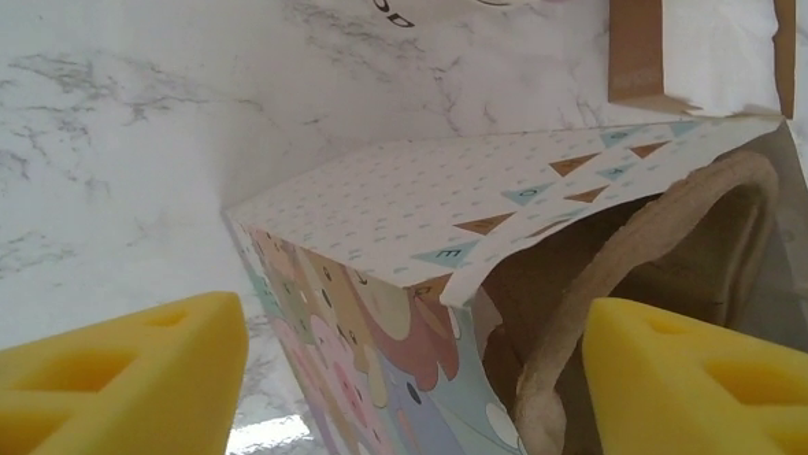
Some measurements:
In a straight line, how far is the bag located at (388, 228) from the fingertips? Give it in inches. No need to be exact.
=> 3 inches.
